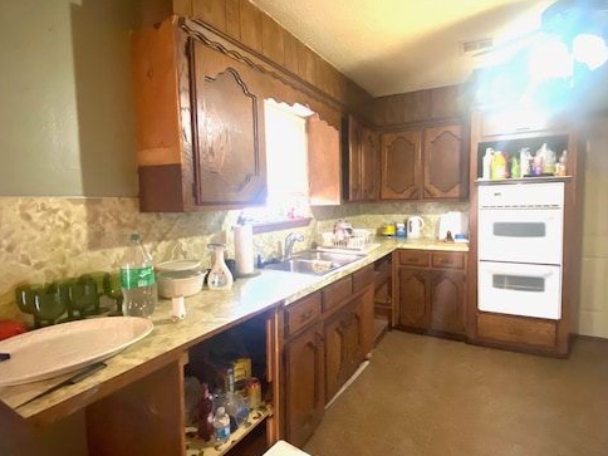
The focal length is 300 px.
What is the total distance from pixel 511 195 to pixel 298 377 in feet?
7.08

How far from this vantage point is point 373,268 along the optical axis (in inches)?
94.6

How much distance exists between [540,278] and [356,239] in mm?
1508

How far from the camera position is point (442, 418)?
1.76 metres

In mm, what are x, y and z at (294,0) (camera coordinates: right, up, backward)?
(-42, 1247, -1623)

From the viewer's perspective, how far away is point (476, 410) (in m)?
1.81

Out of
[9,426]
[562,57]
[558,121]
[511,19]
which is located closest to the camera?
[9,426]

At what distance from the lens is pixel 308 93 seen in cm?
214

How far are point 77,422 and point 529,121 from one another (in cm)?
331

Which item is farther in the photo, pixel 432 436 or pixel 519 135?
pixel 519 135

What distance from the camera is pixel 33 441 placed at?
3.96 ft

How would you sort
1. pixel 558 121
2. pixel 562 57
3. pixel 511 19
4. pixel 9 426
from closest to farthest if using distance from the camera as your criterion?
pixel 9 426 → pixel 562 57 → pixel 511 19 → pixel 558 121

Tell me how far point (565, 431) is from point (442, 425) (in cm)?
66

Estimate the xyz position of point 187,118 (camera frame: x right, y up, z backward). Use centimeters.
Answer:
(-49, 48, -133)

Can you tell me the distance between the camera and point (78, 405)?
759mm

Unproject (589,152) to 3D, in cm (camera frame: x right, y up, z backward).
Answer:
(256, 68, -249)

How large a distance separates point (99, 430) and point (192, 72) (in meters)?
1.51

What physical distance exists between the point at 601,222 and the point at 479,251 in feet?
3.81

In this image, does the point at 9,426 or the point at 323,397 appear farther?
the point at 323,397

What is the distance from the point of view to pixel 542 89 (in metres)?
2.08

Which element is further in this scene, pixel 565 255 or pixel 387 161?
pixel 387 161

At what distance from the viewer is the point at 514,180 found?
7.57 ft

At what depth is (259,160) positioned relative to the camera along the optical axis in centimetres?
169
